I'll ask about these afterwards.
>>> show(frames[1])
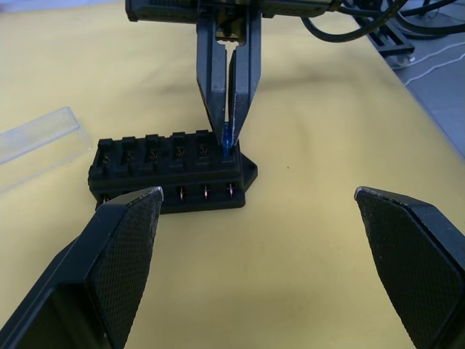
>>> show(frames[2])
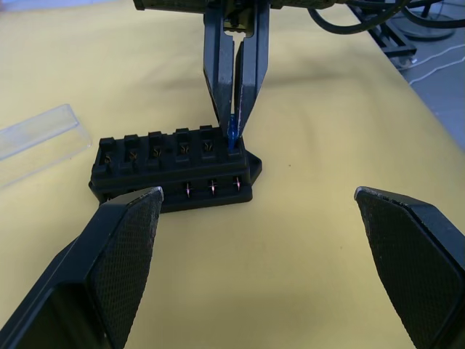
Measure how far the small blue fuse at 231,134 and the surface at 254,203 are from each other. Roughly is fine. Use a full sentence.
The actual distance between the small blue fuse at 231,134 and the surface at 254,203 is close to 43 millimeters.

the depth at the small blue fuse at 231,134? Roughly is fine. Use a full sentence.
From the viewpoint of this photo, the small blue fuse at 231,134 is 155 millimeters away.

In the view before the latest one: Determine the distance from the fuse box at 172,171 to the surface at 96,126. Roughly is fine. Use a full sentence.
The Euclidean distance from the fuse box at 172,171 to the surface at 96,126 measures 107 millimeters.

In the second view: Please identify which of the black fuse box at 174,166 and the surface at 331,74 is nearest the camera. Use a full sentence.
Weighing the black fuse box at 174,166 against the surface at 331,74 for camera distance, the nearer is the black fuse box at 174,166.

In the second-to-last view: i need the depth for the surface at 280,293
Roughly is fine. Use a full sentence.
The camera sees the surface at 280,293 at a depth of 137 millimeters.

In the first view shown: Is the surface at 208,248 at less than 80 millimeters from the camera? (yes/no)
no

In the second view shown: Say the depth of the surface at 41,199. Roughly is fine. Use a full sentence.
The distance from the camera to the surface at 41,199 is 188 millimeters.

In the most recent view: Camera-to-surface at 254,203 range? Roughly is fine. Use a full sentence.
The surface at 254,203 appears at a camera distance of 169 millimeters.

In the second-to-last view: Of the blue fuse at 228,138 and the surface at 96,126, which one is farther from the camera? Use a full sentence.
For the surface at 96,126 versus the blue fuse at 228,138, the deeper object is the surface at 96,126.

